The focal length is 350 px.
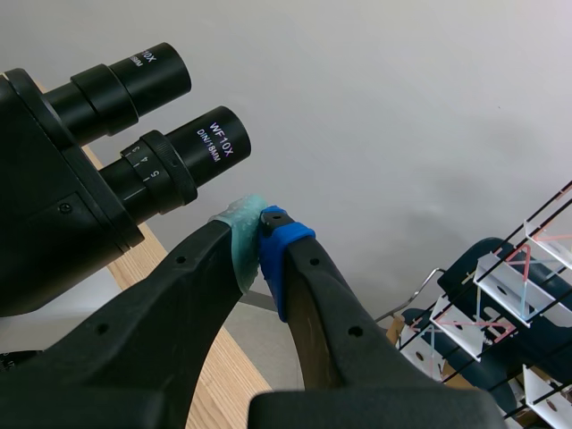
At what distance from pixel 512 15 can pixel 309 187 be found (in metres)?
0.697

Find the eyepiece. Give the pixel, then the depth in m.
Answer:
(210, 143), 0.156 m

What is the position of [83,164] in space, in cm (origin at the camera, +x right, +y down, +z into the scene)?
(-7.6, -1.8, 12.7)

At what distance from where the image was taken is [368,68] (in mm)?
921

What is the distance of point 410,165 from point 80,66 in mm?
1018

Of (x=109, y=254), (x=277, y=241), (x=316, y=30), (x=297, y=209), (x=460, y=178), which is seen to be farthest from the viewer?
(x=297, y=209)

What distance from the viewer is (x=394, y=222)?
1.211m

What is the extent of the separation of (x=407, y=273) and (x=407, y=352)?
36.3 cm

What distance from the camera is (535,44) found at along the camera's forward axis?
33.51 inches

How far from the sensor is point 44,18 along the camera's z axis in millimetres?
920

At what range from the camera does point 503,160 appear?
1.030 m

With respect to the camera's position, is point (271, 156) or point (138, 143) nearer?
point (138, 143)

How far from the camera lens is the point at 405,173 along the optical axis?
43.23 inches

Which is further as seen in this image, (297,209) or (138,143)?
(297,209)

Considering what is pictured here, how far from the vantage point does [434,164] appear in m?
1.069

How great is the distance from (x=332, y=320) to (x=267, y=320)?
1562 mm

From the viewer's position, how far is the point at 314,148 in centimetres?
107.7

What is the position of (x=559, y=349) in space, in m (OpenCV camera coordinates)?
(0.700, 0.359, 0.903)
